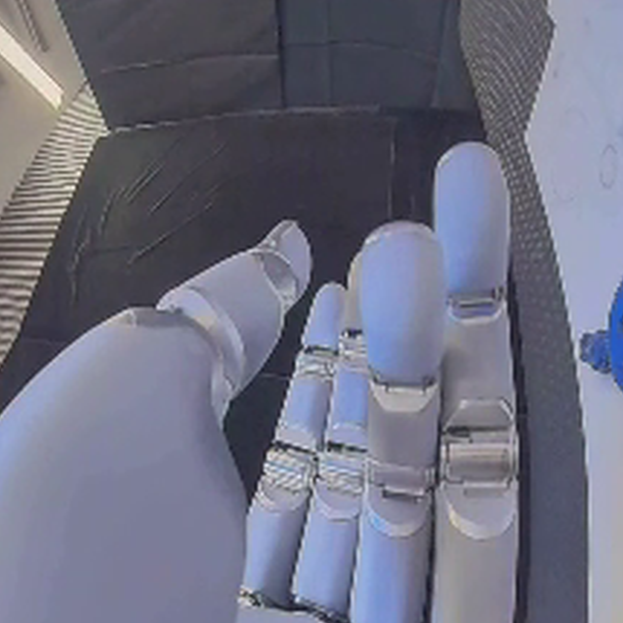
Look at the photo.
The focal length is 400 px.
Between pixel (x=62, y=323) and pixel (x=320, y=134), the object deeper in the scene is pixel (x=320, y=134).
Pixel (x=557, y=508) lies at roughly 27.6 centimeters from the camera.
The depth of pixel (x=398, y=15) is 98.1 centimeters.
